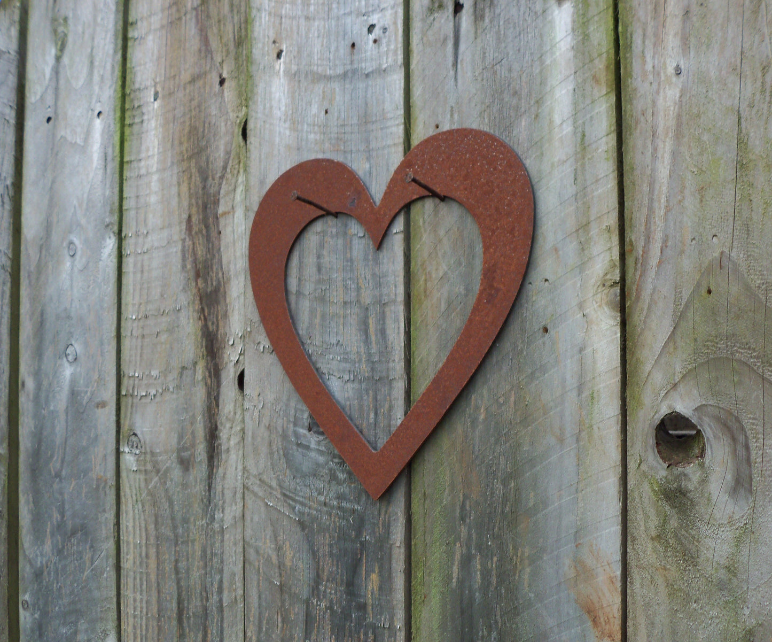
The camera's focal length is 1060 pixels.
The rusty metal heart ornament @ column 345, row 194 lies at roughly 74.5 cm from the camera.
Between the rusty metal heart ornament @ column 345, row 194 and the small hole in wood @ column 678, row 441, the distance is 28.3 cm.
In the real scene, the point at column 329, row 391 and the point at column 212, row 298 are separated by 12.9 cm, point to point.
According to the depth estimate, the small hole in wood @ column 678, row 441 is 64.0 cm from the camera.
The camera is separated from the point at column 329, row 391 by 75.2 cm.
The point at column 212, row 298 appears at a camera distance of 81.1 cm.
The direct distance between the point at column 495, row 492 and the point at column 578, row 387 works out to 9.1 cm.
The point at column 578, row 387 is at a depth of 65.6 cm.
